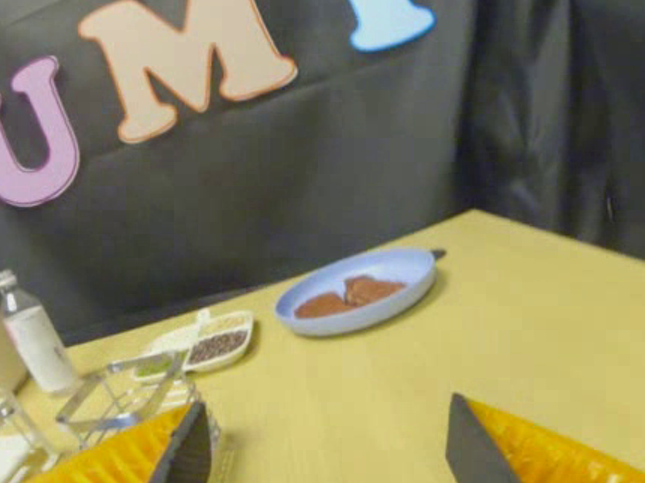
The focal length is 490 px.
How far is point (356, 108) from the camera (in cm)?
90.8
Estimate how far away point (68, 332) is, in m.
0.96
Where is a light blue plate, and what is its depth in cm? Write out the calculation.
Position in the image: (401, 263)
Endpoints: (277, 315), (434, 270)
Size in the image = sqrt((434 - 277)**2 + (315 - 270)**2) = 163 px
Real size ~ 19.6 cm
Distance from the camera = focal length * real size / size in the image = 490 * 19.6 / 163 = 58.9 cm
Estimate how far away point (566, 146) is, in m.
0.84
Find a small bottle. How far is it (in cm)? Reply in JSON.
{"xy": [27, 323], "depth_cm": 52.1}
